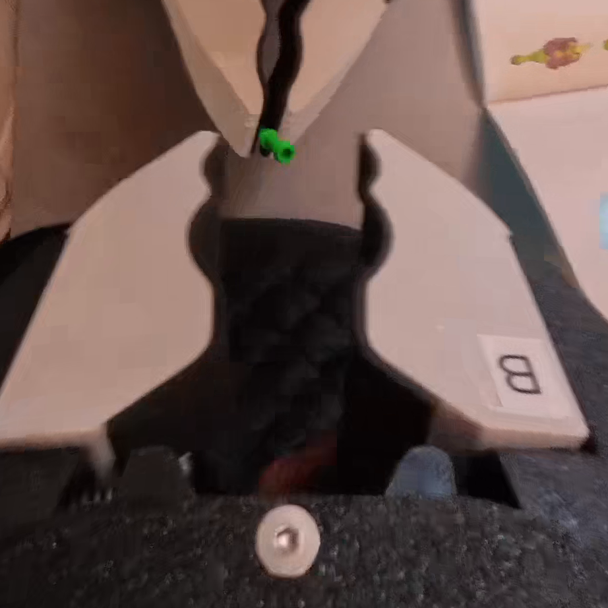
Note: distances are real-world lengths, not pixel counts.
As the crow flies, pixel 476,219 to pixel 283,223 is 10.4 centimeters.
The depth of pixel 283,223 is 19.2 centimeters.
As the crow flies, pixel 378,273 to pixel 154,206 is 4.3 centimeters.
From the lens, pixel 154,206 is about 9.8 centimeters away.
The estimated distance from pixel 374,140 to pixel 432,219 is 3.0 centimeters.
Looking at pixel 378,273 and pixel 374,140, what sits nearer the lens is pixel 378,273.
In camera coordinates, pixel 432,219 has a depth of 9.6 centimeters.
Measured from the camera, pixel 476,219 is 9.8 centimeters away.
